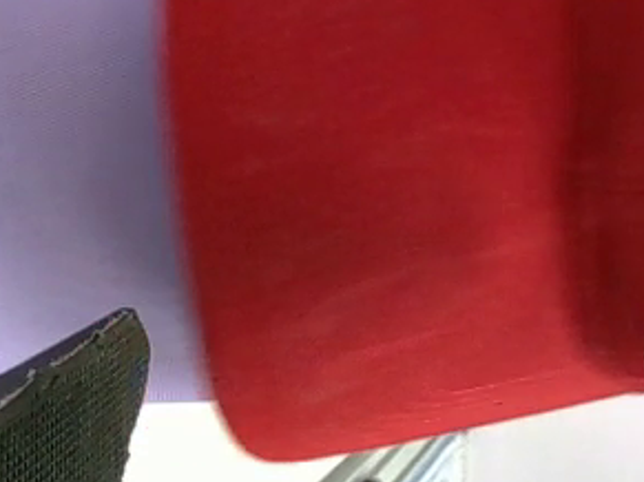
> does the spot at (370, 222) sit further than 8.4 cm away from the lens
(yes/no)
Yes
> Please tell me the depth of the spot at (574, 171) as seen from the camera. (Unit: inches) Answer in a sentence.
The camera is separated from the spot at (574, 171) by 6.7 in.
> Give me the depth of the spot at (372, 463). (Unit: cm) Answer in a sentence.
From where the picture was taken, the spot at (372, 463) is about 62.4 cm away.
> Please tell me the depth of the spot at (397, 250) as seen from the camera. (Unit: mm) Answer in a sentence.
From where the picture was taken, the spot at (397, 250) is about 172 mm away.
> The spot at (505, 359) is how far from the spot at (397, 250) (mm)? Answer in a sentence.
Taking depth into account, the spot at (397, 250) and the spot at (505, 359) are 33 mm apart.
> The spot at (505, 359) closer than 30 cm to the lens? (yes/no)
Yes
